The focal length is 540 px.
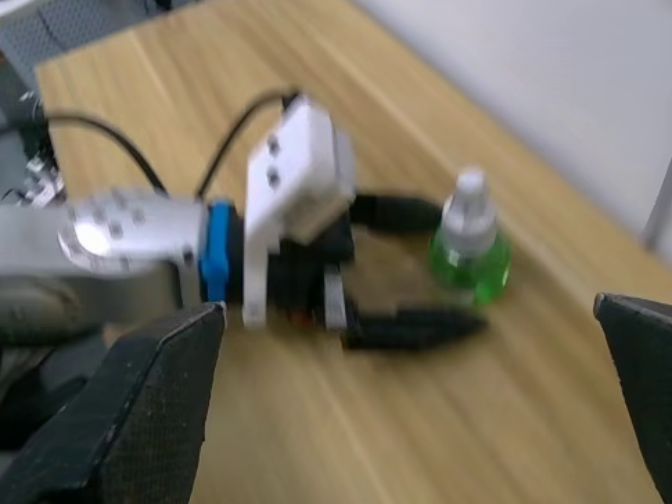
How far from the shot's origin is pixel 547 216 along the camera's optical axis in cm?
37.1

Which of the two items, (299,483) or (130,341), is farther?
(299,483)

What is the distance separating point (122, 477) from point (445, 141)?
41.2cm

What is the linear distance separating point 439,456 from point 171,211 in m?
0.20

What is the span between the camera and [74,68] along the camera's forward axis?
24.57 inches

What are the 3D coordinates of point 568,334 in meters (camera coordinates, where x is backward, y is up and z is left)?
(-0.316, -0.050, -0.141)

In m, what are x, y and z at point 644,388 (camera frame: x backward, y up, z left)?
(-0.084, -0.022, -0.050)

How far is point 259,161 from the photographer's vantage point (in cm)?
27.9

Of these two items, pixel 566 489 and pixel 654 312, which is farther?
pixel 566 489

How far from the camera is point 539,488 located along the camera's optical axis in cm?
26.9

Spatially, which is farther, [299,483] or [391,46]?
[391,46]

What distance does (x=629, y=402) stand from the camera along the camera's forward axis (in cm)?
9.0

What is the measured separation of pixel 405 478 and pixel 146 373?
246mm

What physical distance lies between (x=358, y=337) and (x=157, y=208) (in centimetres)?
13.1

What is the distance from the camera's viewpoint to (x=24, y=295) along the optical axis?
10.36 inches

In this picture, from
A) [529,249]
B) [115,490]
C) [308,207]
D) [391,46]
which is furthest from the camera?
[391,46]

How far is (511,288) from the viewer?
13.43 inches

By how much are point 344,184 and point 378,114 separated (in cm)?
24.7

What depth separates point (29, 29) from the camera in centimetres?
84.6

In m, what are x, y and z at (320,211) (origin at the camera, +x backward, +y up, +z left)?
(-0.263, 0.019, 0.007)

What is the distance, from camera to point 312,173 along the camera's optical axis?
0.794 ft

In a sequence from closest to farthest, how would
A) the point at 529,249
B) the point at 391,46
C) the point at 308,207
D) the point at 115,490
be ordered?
the point at 115,490 → the point at 308,207 → the point at 529,249 → the point at 391,46

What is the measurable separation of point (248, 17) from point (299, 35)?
85 millimetres
